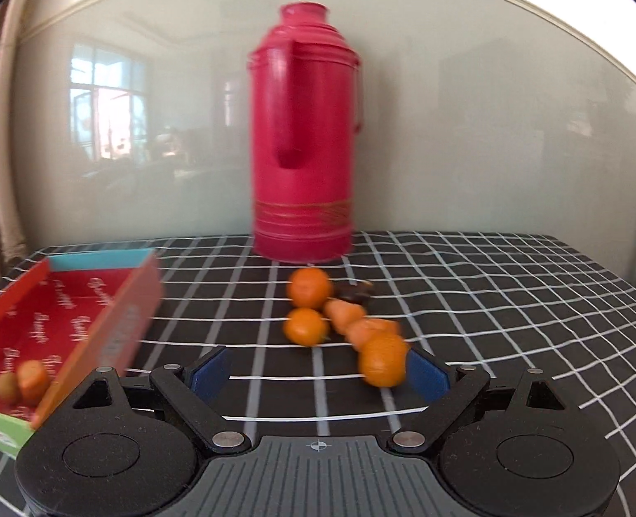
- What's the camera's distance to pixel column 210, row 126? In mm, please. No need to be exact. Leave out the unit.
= 455
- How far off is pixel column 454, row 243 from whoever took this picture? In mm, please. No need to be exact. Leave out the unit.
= 470
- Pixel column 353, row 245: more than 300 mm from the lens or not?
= yes
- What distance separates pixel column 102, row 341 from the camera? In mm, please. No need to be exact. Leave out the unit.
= 166
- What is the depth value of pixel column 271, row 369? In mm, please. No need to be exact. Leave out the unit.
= 216
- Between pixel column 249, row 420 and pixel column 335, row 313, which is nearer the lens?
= pixel column 249, row 420
